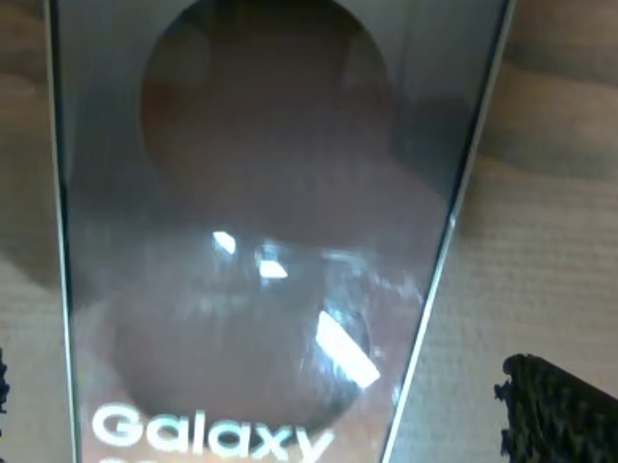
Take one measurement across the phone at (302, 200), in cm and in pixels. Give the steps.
Actual size ≈ 7.7 cm
Edge pixels: (59, 200), (460, 200)
Apparent size = 460 - 59 = 401 px
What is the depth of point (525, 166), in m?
0.107
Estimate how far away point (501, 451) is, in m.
0.139
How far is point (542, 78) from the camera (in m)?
0.100
